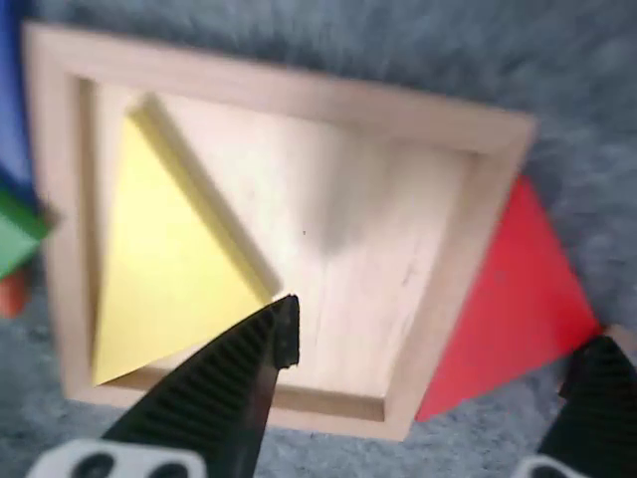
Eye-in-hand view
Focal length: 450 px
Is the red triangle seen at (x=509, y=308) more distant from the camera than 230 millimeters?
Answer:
No.
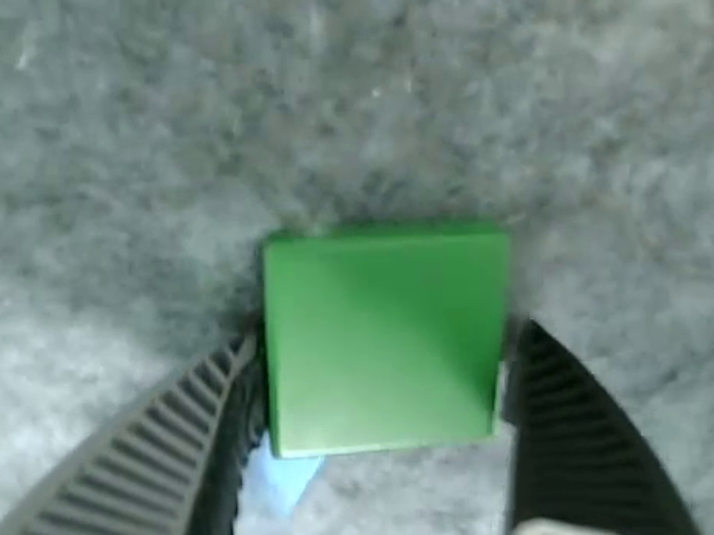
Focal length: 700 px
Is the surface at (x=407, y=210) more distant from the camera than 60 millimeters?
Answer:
Yes.
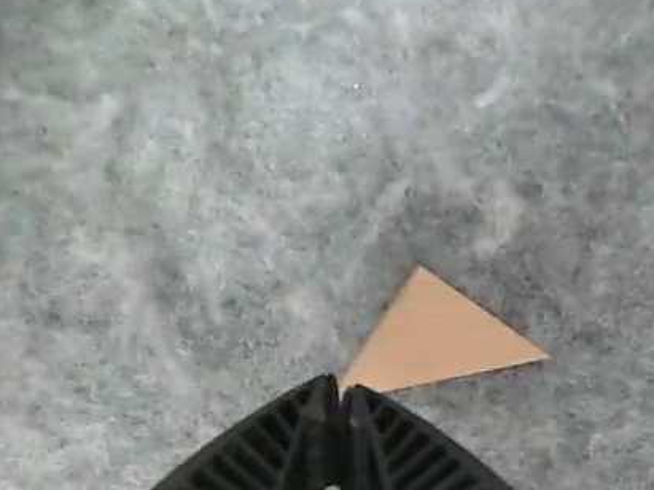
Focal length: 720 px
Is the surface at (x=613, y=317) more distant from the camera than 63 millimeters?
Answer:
Yes.
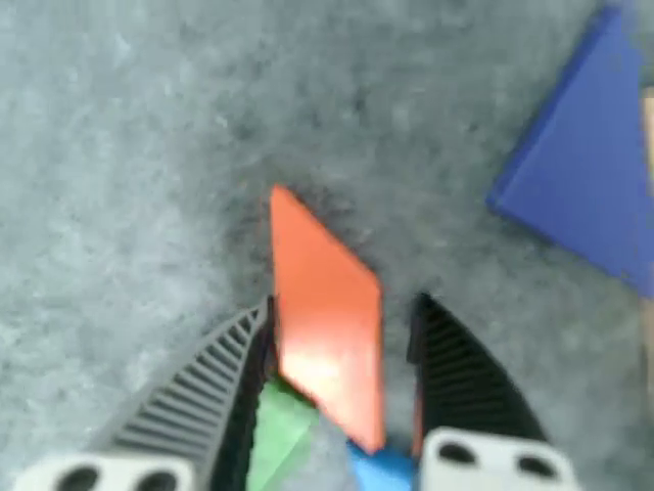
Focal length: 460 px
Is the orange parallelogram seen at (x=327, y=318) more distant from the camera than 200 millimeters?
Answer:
No.
